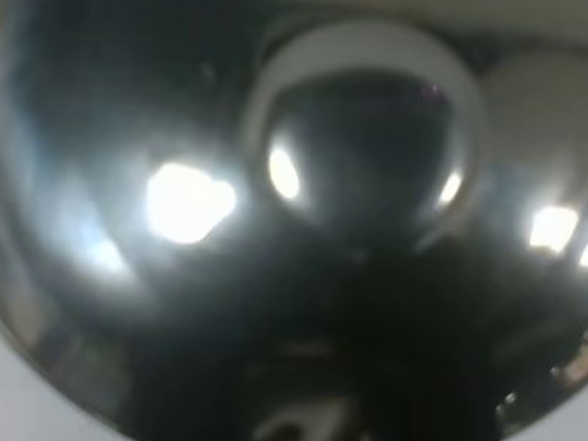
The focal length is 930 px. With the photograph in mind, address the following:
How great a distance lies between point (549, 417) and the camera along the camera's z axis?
0.223 meters

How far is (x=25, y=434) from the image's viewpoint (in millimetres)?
220

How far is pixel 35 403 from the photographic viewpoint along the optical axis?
0.718 feet

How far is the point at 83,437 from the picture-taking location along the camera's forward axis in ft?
0.727
